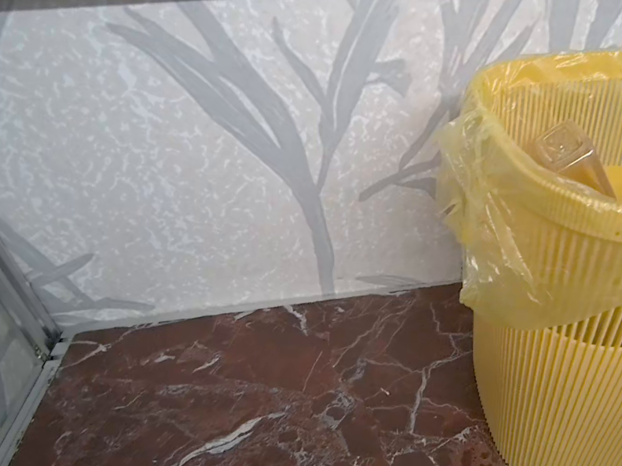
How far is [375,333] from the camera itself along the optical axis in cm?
57.4

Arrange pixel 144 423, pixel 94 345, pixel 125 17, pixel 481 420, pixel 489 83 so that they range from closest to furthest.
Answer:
pixel 489 83 < pixel 481 420 < pixel 125 17 < pixel 144 423 < pixel 94 345

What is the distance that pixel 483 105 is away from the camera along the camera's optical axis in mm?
321

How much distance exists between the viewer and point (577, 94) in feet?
1.306

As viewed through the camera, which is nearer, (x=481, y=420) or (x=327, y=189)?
(x=481, y=420)

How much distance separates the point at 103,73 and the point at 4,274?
0.914 ft

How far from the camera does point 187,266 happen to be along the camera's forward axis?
25.82 inches

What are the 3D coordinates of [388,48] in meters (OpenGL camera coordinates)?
(0.087, 0.184, -0.502)

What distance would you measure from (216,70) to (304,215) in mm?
188

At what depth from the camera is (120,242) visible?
0.636 m

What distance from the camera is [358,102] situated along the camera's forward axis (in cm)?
53.4

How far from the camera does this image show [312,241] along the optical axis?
632mm

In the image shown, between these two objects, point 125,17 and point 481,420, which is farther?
point 125,17

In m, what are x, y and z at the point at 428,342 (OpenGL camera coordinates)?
(0.147, -0.128, -0.548)

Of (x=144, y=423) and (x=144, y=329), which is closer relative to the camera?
(x=144, y=423)

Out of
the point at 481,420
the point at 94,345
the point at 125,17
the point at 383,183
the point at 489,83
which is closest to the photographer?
the point at 489,83

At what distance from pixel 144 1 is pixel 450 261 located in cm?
45.5

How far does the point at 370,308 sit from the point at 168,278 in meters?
0.276

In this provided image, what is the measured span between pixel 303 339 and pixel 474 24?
0.395 m

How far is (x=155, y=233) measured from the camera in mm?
628

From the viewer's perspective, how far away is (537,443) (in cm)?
35.5

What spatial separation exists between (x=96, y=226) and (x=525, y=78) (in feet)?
1.698

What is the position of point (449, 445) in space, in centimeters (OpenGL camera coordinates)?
(14.2, -20.2, -43.8)
